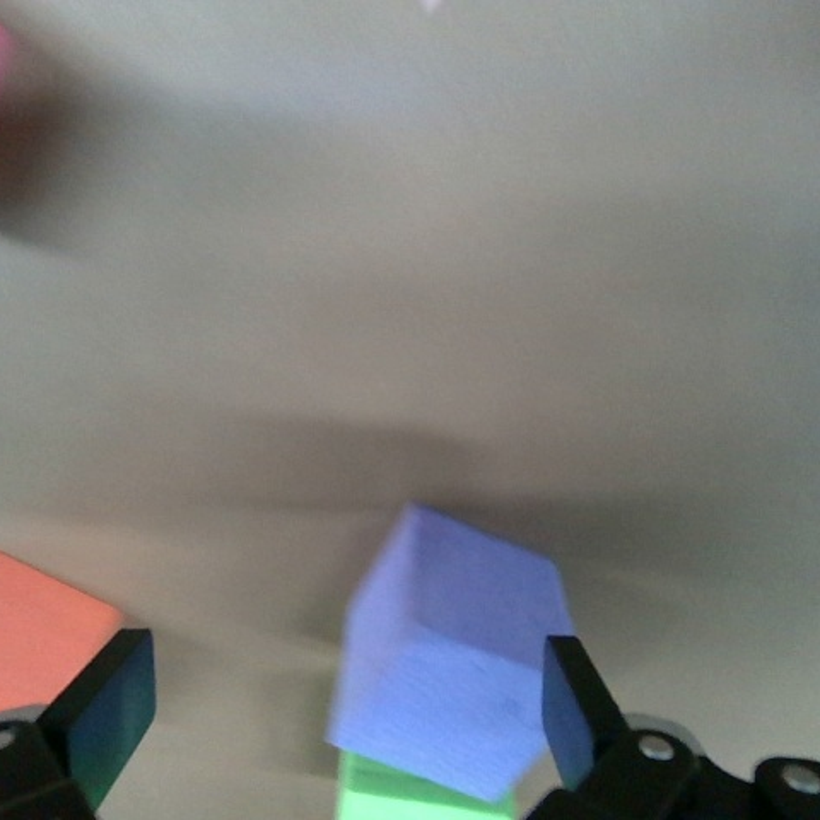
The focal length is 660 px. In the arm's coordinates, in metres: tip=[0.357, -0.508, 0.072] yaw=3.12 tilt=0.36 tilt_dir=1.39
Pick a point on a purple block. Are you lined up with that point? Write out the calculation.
Purple block: pixel (456, 607)
Spot straight below the gripper: (375, 495)
Error right in the picture ≈ 0.028 m
Error up in the picture ≈ -0.007 m
Picture right, in the arm's axes = (cos(yaw), sin(yaw)) = (cos(3.12), sin(3.12)) = (-1.000, 0.022)
Picture up, in the arm's axes = (-sin(yaw), cos(yaw)) = (-0.022, -1.000)
Move = error right · picture right + error up · picture up = 0.028 · (-1.000, 0.022) + (-0.007) · (-0.022, -1.000) = (-0.028, 0.008) m
New position = tip + move = (0.357, -0.508) + (-0.028, 0.008) = (0.329, -0.500) m
Distance to move = √((-0.028)² + 0.008²) = 0.029 m
Lined up (within 0.02 m)? 0.029 ≥ 0.02, so no
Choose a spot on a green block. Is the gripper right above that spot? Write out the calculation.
Green block: pixel (376, 793)
Spot straight below the gripper: (375, 495)
Error right in the picture ≈ 0.004 m
Error up in the picture ≈ -0.071 m
Picture right, in the arm's axes = (cos(yaw), sin(yaw)) = (cos(3.12), sin(3.12)) = (-1.000, 0.022)
Picture up, in the arm's axes = (-sin(yaw), cos(yaw)) = (-0.022, -1.000)
Move = error right · picture right + error up · picture up = 0.004 · (-1.000, 0.022) + (-0.071) · (-0.022, -1.000) = (-0.002, 0.071) m
New position = tip + move = (0.357, -0.508) + (-0.002, 0.071) = (0.355, -0.437) m
Distance to move = √((-0.002)² + 0.071²) = 0.071 m
Lined up (within 0.02 m)? 0.071 ≥ 0.02, so no
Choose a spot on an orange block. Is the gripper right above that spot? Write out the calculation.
Orange block: pixel (4, 632)
Spot straight below the gripper: (375, 495)
Error right in the picture ≈ -0.134 m
Error up in the picture ≈ -0.044 m
Picture right, in the arm's axes = (cos(yaw), sin(yaw)) = (cos(3.12), sin(3.12)) = (-1.000, 0.022)
Picture up, in the arm's axes = (-sin(yaw), cos(yaw)) = (-0.022, -1.000)
Move = error right · picture right + error up · picture up = -0.134 · (-1.000, 0.022) + (-0.044) · (-0.022, -1.000) = (0.135, 0.041) m
New position = tip + move = (0.357, -0.508) + (0.135, 0.041) = (0.492, -0.467) m
Distance to move = √(0.135² + 0.041²) = 0.141 m
Lined up (within 0.02 m)? 0.141 ≥ 0.02, so no
